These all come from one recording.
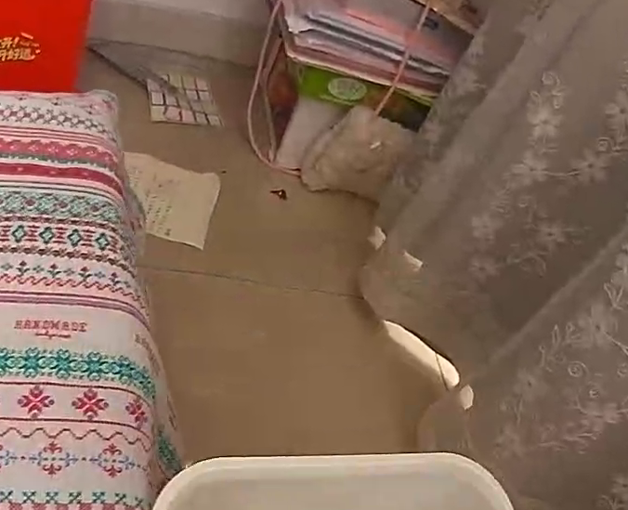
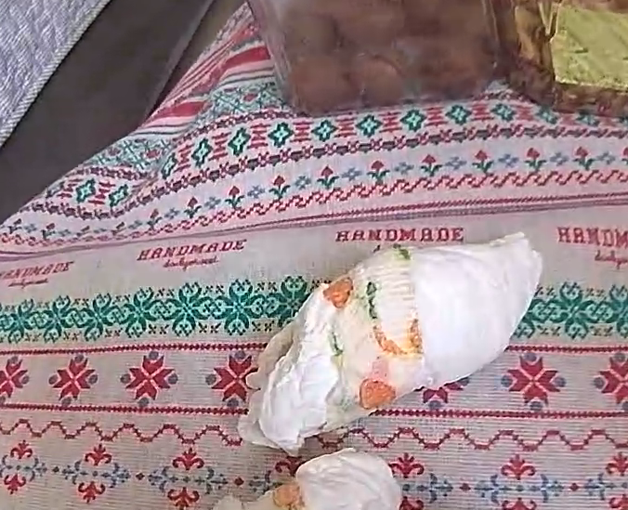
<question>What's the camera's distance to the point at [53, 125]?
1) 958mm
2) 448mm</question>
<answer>2) 448mm</answer>
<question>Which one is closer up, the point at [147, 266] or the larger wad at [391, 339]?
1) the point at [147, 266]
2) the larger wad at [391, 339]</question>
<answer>2) the larger wad at [391, 339]</answer>
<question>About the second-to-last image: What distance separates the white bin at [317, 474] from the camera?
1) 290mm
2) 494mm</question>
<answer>1) 290mm</answer>
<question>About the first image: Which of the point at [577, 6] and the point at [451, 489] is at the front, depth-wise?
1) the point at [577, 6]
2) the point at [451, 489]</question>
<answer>2) the point at [451, 489]</answer>
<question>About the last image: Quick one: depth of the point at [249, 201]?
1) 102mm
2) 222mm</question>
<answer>2) 222mm</answer>
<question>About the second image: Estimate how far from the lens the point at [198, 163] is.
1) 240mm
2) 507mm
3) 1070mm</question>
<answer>1) 240mm</answer>
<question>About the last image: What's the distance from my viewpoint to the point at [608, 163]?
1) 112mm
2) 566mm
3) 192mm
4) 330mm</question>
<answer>3) 192mm</answer>
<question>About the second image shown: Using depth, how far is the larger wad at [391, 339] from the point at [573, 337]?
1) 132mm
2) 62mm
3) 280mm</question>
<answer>2) 62mm</answer>
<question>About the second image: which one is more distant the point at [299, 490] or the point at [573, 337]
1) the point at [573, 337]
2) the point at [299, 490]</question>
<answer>1) the point at [573, 337]</answer>
